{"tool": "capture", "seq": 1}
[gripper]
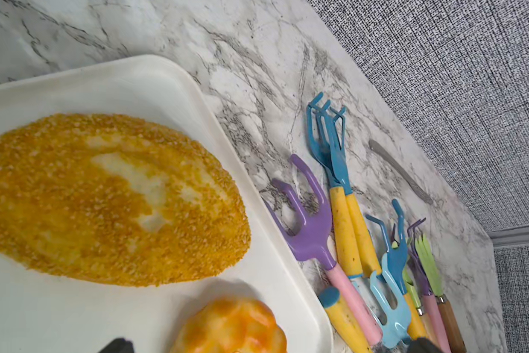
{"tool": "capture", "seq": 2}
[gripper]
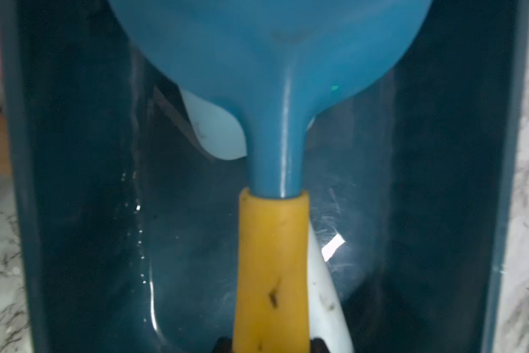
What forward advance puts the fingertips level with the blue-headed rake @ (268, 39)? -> ~8mm
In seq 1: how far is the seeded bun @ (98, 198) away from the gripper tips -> ~107mm
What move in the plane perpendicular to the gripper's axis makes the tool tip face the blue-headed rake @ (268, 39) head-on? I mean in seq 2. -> 1mm to the right; 87mm up
